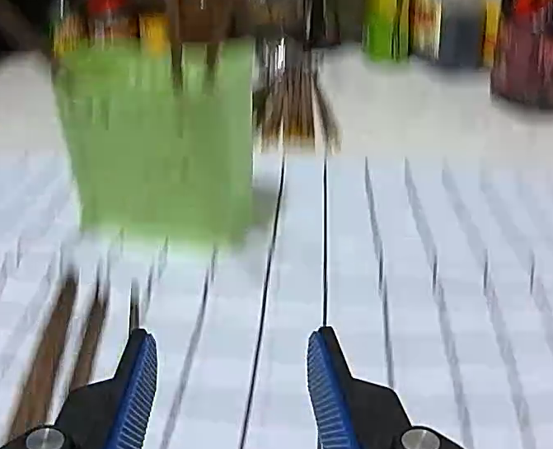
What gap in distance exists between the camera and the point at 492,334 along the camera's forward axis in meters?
0.306

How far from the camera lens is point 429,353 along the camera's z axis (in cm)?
29.6

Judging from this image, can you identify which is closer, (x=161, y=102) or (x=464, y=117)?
(x=161, y=102)

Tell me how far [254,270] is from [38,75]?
0.622 m

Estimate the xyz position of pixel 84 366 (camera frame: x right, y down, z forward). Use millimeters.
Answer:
(-115, 86, 283)

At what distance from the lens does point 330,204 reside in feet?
1.420

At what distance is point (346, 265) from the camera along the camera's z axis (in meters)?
0.362

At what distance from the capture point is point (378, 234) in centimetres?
39.5

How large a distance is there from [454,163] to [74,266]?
0.375m

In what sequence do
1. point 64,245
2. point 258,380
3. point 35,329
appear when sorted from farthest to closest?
point 64,245 > point 35,329 > point 258,380

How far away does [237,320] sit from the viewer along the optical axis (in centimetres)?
32.1

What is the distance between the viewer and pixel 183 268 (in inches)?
14.15

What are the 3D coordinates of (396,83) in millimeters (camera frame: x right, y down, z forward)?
(172, -198, 688)

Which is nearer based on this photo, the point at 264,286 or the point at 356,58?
the point at 264,286

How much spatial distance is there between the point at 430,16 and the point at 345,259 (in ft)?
1.647

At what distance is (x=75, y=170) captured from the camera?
1.217ft

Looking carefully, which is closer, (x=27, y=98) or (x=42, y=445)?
(x=42, y=445)

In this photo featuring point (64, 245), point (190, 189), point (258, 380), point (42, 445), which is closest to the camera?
point (42, 445)

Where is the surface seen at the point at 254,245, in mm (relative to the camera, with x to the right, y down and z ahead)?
(-17, 16, 385)

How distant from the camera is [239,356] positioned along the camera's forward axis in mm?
296

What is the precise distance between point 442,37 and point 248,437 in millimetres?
648

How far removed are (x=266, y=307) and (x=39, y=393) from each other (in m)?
0.154

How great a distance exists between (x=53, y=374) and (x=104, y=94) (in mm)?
185
